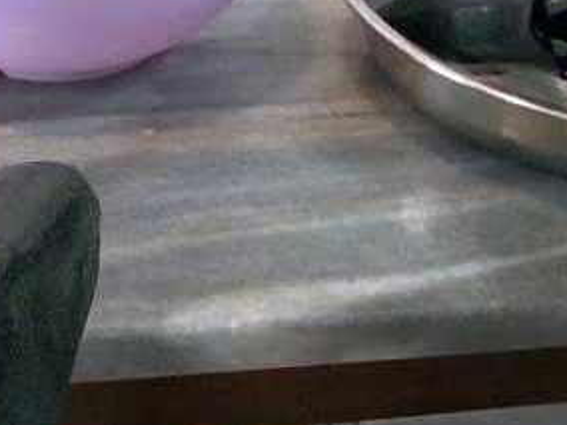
which of the point at [60, 348] and the point at [482, 348] does the camera see from farther away
point at [482, 348]
Which one is more in the foreground, the steel bowl at [478, 88] or the point at [54, 360]?
point at [54, 360]
Guess how far the point at [236, 242] is from the lens. (Unit: mm)
192
Which would the camera see as farther away: the point at [310, 130] or the point at [226, 236]?
point at [310, 130]
Please tell me the depth of the point at [264, 406] as seen from the camera. (Unit: mm)
194
Give me the direct distance from the steel bowl at [478, 88] to the point at [226, 236]. (Unit: mm)
80
